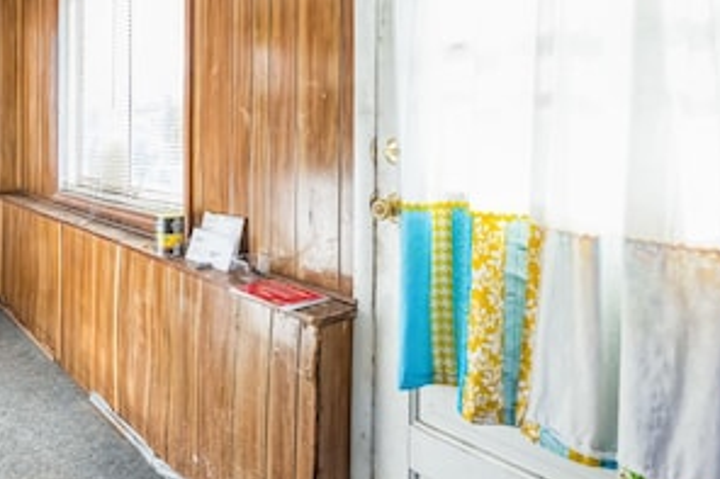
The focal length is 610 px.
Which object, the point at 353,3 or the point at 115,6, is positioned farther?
the point at 115,6

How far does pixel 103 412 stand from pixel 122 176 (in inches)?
46.3

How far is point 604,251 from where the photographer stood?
1.23m

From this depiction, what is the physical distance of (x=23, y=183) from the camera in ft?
14.3

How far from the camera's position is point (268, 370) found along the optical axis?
1860 mm

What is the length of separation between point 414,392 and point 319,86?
90cm

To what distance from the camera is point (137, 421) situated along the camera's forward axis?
8.66 feet

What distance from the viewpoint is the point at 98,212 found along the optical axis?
3319 millimetres

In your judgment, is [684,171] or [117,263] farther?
[117,263]

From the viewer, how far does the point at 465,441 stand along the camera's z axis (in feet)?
5.30

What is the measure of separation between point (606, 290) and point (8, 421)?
2663 mm

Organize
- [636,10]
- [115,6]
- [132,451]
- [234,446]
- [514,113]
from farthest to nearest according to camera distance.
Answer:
[115,6]
[132,451]
[234,446]
[514,113]
[636,10]

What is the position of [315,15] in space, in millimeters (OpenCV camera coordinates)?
(-146, -703, 1797)

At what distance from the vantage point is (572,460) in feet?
4.27

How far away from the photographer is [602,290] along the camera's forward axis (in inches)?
48.7

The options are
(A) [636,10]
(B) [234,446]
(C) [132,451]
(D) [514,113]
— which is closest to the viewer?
(A) [636,10]

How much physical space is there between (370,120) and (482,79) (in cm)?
41

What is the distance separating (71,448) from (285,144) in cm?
163

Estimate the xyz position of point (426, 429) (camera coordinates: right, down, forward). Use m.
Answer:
(0.15, 0.46, 1.70)

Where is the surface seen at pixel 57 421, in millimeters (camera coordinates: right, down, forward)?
(-1391, 803, 2798)

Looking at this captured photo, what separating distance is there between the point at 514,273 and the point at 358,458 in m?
0.80

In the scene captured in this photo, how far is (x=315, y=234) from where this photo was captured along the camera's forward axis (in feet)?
6.33

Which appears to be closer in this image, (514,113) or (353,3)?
(514,113)
